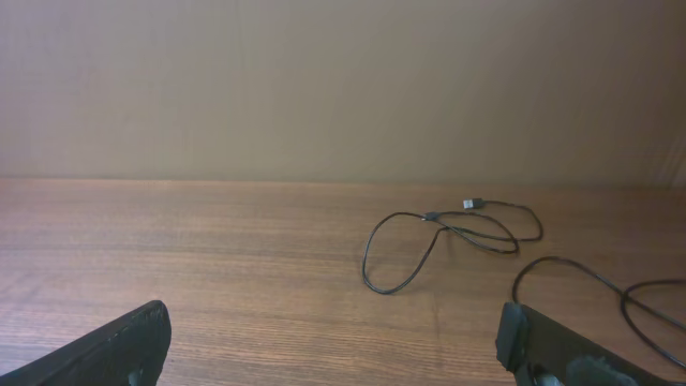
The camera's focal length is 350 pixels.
closest to lens, the point at (416, 158) or the point at (348, 313)	The point at (348, 313)
the point at (413, 129) depth	60.5 centimetres
the point at (665, 252) depth value	43.2 centimetres
